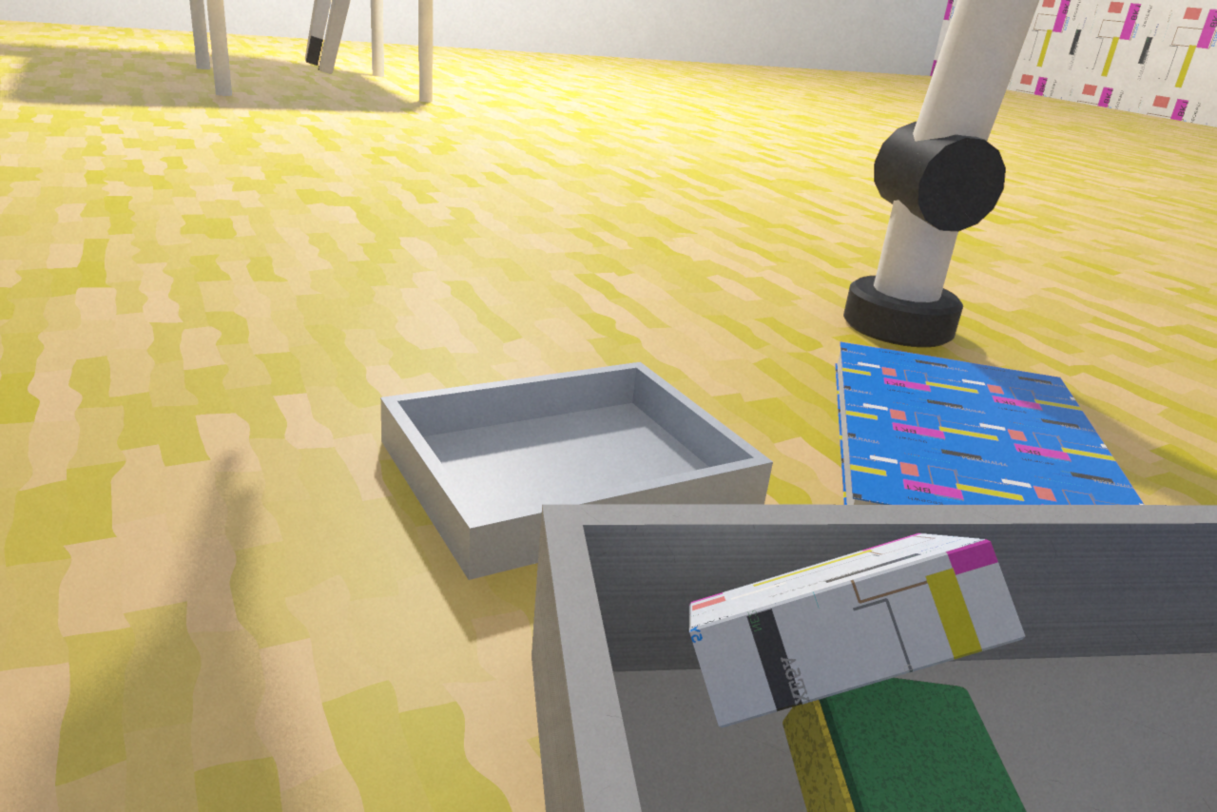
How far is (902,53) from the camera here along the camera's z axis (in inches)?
152.98

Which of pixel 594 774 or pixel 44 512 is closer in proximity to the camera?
pixel 594 774

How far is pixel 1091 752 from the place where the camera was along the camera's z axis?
0.34 m

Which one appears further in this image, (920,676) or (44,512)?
(44,512)

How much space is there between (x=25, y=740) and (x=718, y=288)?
2.162 ft

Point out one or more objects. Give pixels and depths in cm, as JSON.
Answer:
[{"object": "tray", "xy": [559, 455], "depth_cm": 51.2}]

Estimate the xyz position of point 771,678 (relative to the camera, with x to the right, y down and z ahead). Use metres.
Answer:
(0.044, 0.074, 0.238)

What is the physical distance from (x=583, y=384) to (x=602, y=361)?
95 millimetres

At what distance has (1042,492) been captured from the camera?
1.619 feet

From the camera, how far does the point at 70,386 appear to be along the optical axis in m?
0.54

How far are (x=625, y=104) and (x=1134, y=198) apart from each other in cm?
107.5

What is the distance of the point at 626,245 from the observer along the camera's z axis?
3.097 feet

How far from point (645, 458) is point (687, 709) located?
0.20 meters

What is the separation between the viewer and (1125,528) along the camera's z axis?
36.1 cm

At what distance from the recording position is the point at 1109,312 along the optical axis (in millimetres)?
891

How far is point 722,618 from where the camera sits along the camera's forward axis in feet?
0.80

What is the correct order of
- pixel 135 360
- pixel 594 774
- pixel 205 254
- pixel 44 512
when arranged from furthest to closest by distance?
pixel 205 254 > pixel 135 360 > pixel 44 512 > pixel 594 774

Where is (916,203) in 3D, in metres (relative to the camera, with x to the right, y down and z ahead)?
(0.244, -0.161, 0.692)
